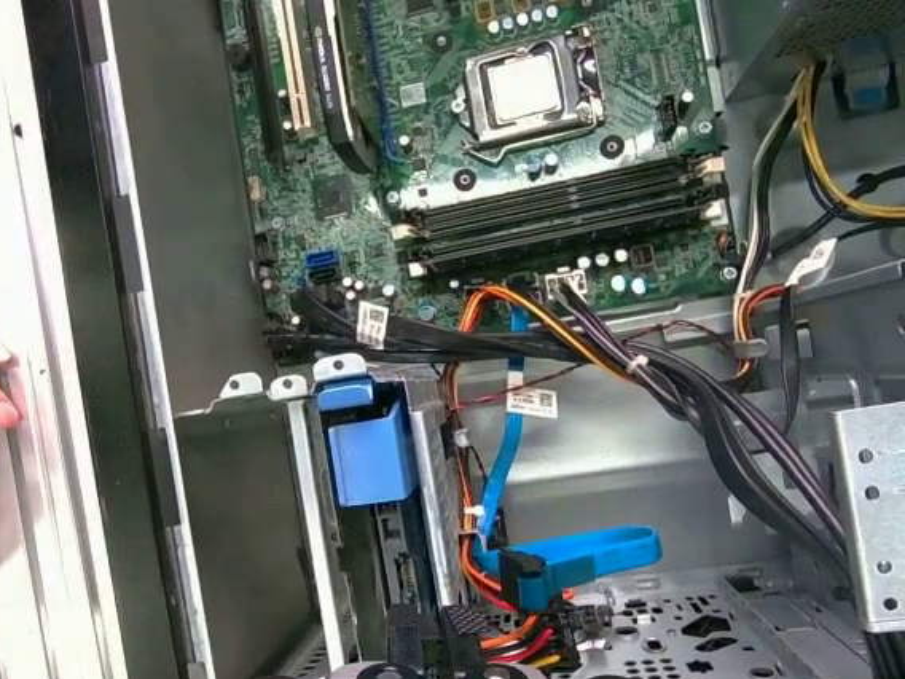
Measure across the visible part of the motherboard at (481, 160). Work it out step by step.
True size ≈ 24.7 cm
Opposite edges: (244, 163), (722, 158)
Size in the image = sqrt((722 - 244)^2 + (163 - 158)^2) = 478 px
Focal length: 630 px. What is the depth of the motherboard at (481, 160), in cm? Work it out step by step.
Distance from the camera = focal length * true size / size in the image = 630 * 24.7 / 478 = 32.6 cm
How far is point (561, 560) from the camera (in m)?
0.169
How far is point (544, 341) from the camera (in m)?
0.279
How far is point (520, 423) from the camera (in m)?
0.285
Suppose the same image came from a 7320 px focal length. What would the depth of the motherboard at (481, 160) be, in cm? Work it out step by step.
Distance from the camera = focal length * true size / size in the image = 7320 * 24.7 / 478 = 378.3 cm
